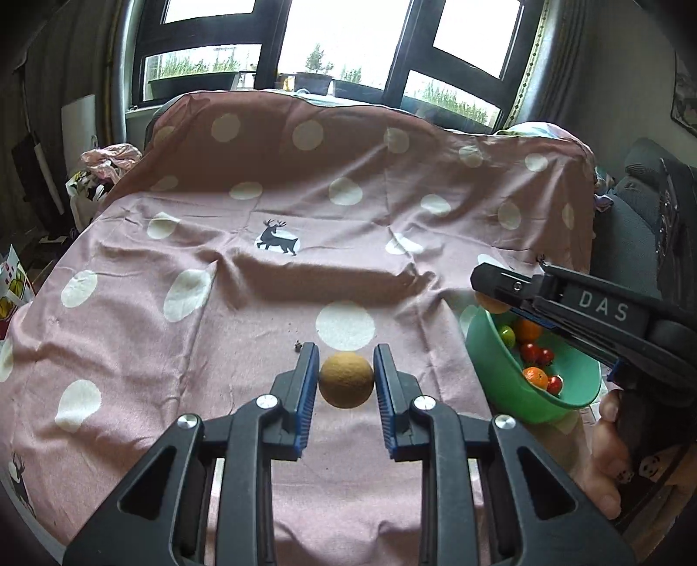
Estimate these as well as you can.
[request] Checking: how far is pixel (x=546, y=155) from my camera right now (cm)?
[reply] Approximately 51.0 cm
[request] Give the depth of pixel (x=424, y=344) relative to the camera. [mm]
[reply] Approximately 288 mm
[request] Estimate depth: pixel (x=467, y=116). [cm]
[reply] Approximately 114.9 cm
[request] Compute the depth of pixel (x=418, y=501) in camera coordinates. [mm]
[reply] Approximately 158 mm
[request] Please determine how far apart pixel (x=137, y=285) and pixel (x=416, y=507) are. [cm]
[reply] Approximately 38.1 cm
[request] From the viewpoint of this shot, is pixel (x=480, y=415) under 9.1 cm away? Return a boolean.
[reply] False
